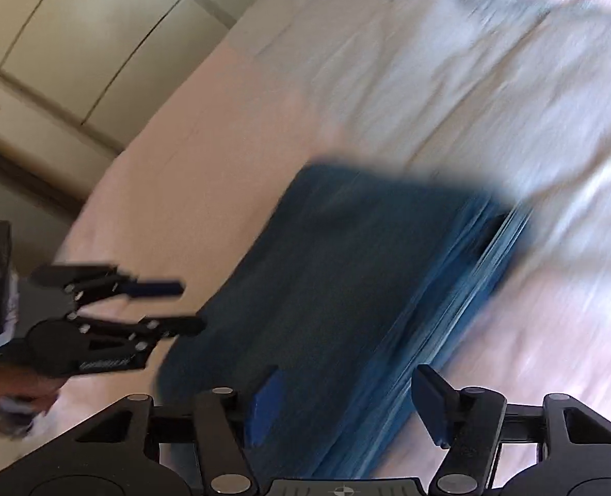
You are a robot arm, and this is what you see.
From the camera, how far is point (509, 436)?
It's 3.0 in away.

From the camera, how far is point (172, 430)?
It's 3.2 in away.

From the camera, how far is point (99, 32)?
It's 57.7 in away.

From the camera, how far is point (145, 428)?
It's 2.9 in away.

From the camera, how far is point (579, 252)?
It's 7.0 in away.

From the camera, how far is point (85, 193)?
It's 78.7 in away.

